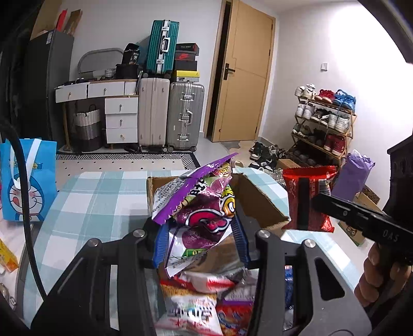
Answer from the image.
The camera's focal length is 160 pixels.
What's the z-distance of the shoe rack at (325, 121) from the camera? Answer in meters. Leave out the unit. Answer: 1.30
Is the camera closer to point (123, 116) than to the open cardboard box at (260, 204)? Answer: No.
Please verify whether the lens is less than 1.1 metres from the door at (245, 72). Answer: No.
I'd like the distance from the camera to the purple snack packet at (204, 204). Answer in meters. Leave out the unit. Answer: 0.10
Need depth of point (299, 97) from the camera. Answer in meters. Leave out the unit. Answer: 1.64
